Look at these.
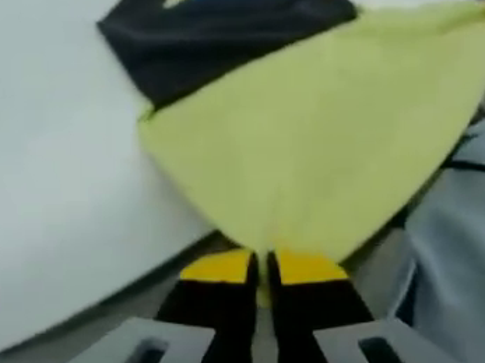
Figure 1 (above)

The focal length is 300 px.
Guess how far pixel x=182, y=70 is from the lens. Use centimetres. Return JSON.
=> {"estimate_cm": 30.7}
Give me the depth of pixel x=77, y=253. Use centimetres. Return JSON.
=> {"estimate_cm": 26.1}
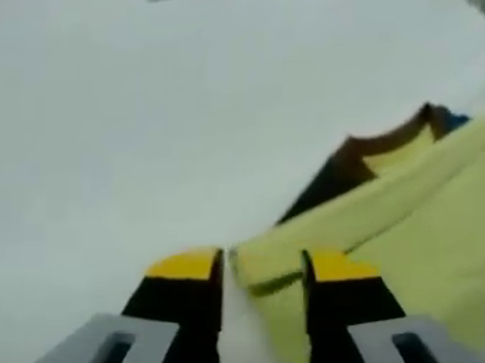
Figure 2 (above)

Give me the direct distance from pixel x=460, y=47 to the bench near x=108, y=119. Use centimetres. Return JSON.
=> {"estimate_cm": 51.3}
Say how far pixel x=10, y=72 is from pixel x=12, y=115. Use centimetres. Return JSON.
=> {"estimate_cm": 8.6}
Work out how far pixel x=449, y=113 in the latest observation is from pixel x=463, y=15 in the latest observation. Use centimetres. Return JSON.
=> {"estimate_cm": 39.0}
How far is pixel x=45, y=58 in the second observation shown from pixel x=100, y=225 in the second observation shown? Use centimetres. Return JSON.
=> {"estimate_cm": 23.8}
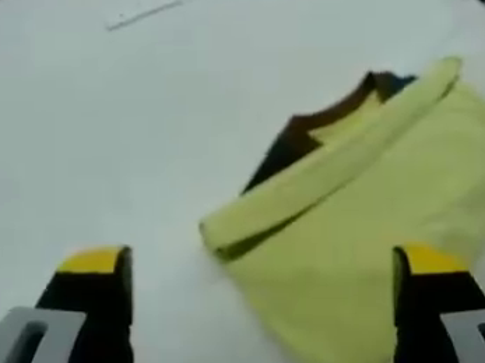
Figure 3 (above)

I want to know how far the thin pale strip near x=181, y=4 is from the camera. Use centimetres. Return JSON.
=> {"estimate_cm": 41.1}
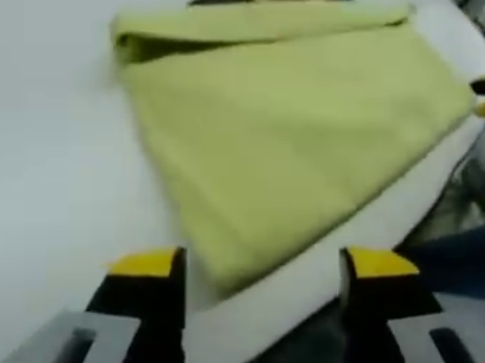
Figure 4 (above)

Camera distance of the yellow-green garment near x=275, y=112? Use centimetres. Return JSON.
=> {"estimate_cm": 18.5}
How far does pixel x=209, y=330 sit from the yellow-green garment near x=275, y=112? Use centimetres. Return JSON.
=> {"estimate_cm": 13.5}
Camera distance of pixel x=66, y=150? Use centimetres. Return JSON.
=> {"estimate_cm": 14.4}
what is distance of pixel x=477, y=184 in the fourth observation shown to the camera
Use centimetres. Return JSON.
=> {"estimate_cm": 84.0}
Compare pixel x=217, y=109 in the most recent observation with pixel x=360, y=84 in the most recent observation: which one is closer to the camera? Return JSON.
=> {"estimate": "pixel x=217, y=109 in the most recent observation"}
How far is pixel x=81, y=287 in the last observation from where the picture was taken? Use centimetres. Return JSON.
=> {"estimate_cm": 12.4}
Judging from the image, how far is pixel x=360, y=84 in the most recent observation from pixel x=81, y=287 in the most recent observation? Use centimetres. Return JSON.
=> {"estimate_cm": 24.3}
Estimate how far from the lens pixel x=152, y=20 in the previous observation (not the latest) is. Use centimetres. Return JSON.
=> {"estimate_cm": 39.1}
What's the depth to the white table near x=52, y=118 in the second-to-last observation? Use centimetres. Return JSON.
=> {"estimate_cm": 30.2}
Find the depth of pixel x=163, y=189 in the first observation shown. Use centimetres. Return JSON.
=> {"estimate_cm": 28.6}
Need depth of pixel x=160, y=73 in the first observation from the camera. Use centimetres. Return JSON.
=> {"estimate_cm": 30.3}
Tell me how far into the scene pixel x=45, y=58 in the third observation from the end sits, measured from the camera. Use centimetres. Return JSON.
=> {"estimate_cm": 28.2}
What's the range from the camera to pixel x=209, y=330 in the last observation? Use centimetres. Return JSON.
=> {"estimate_cm": 13.4}
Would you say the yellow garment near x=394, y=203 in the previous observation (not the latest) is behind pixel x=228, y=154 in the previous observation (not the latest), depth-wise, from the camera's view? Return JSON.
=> {"estimate": false}
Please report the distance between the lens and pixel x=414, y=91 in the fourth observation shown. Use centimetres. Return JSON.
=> {"estimate_cm": 24.7}
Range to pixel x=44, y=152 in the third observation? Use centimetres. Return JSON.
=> {"estimate_cm": 27.8}
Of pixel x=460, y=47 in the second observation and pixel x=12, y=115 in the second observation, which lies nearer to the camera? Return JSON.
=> {"estimate": "pixel x=12, y=115 in the second observation"}
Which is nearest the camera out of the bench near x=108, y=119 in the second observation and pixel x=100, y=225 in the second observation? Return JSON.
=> {"estimate": "pixel x=100, y=225 in the second observation"}
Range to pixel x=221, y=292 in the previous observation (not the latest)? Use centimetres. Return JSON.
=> {"estimate_cm": 21.1}
